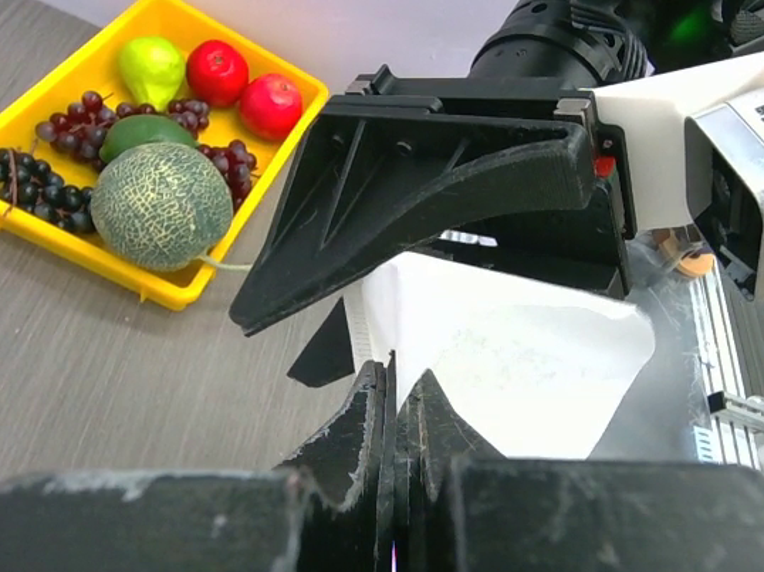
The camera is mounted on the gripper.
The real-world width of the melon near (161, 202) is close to 10.7 cm.
